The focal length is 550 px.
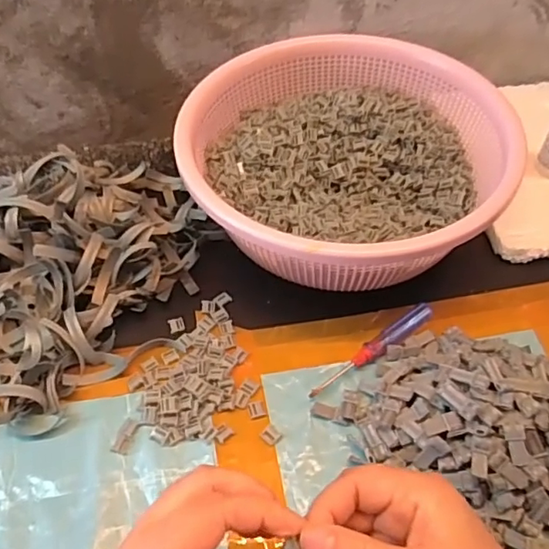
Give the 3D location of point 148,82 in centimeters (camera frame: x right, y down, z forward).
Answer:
(-12.7, -19.3, 55.1)

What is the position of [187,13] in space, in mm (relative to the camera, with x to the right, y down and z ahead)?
(-80, -240, 504)

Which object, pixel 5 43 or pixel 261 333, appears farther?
pixel 5 43

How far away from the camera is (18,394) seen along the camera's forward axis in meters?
0.397

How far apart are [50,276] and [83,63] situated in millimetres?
218

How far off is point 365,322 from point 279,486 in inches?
5.71

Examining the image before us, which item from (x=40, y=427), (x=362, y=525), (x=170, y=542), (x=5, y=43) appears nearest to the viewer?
(x=170, y=542)

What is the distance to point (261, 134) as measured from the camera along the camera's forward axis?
1.628 ft

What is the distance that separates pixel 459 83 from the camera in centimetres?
48.6

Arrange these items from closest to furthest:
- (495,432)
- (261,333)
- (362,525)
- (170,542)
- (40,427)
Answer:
1. (170,542)
2. (362,525)
3. (495,432)
4. (40,427)
5. (261,333)

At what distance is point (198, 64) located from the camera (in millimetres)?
544

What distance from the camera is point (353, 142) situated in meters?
0.517

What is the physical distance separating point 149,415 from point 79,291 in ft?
0.397

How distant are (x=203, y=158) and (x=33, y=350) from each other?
0.211 meters

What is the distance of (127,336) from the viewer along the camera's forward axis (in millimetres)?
462

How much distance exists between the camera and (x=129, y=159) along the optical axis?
1.909ft

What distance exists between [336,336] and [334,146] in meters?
0.184

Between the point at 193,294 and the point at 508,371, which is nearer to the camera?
the point at 508,371

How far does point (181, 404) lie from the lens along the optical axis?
400 millimetres

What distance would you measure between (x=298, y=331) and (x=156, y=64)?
0.976 feet

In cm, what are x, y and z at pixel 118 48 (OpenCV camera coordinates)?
(-14.8, -21.4, 51.8)

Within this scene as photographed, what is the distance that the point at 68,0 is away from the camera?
478 millimetres
